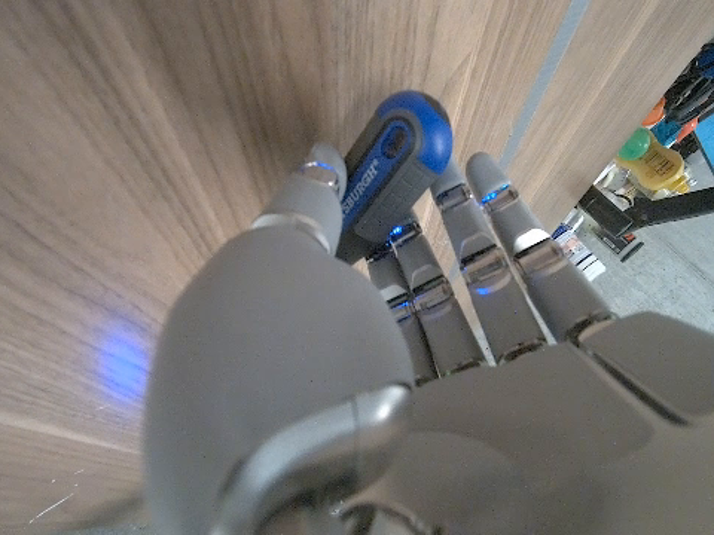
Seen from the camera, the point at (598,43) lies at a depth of 22 centimeters.
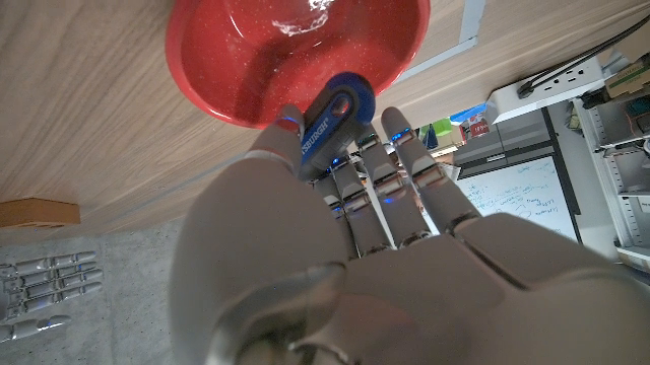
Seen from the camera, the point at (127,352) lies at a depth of 87 centimeters.
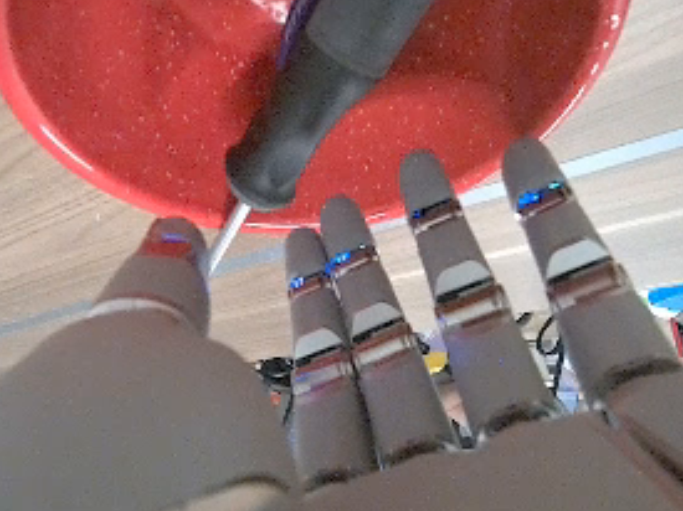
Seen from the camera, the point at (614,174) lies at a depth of 33 centimeters.
